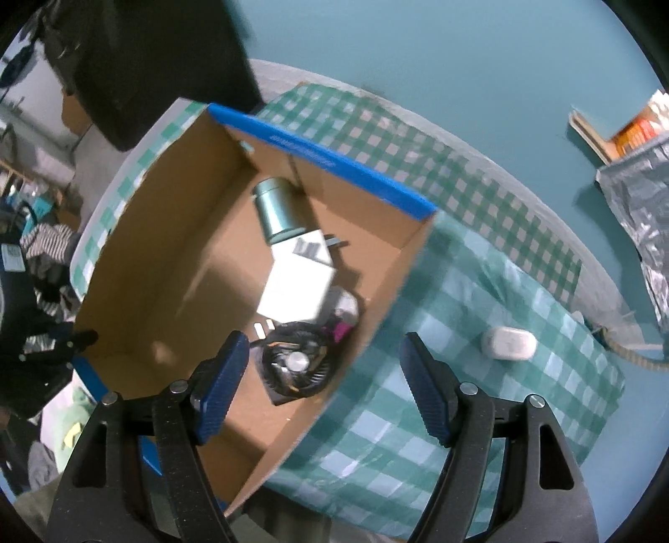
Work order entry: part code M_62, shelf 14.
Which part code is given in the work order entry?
The part code is M_62.
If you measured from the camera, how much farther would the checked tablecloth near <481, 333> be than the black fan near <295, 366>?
71 mm
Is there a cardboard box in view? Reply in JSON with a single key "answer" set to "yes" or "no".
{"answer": "yes"}
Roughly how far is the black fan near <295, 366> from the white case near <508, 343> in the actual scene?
222 mm
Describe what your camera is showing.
An open cardboard box holding a metallic cylinder, a black fan and some white items sits on a green and white checked cloth, with a small white object on the cloth beside it and black gripper fingers in the foreground.
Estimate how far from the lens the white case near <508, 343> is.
216 mm
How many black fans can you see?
You can see one black fan.
